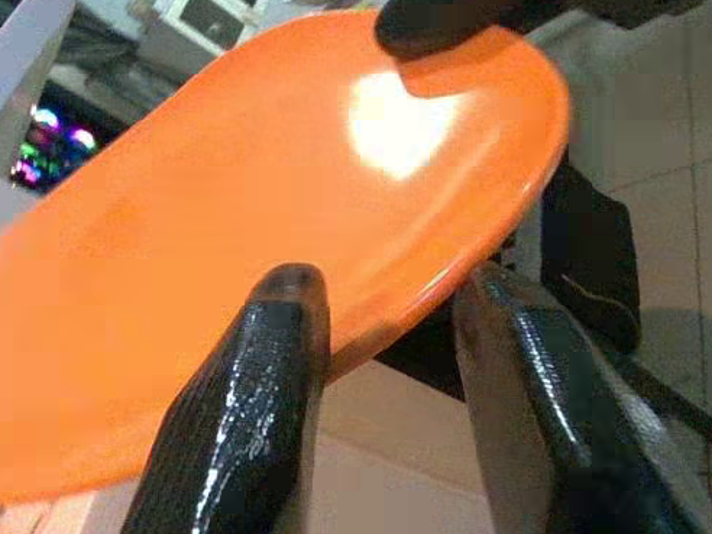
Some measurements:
the point at 397,47 z-depth: 205mm
the point at 298,158 z distance from camera: 228mm
the point at 285,68 vs the point at 394,122 farther: the point at 285,68
camera depth of the point at 275,70: 269mm
the point at 342,39 depth beyond the point at 421,15: 46mm
point-to-point distance the point at 394,122–the point at 298,158: 43mm
dist the point at 397,47 to the point at 285,68: 78mm
